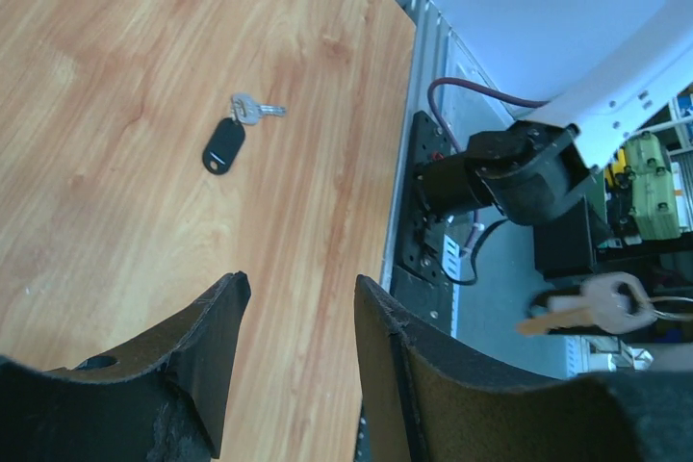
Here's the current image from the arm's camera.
how far ahead along the gripper direction is the small silver key at <248, 111> About 19 centimetres, forward only.
Side of the small silver key at <248, 111> with respect to the end effector: left or right? I'd say left.
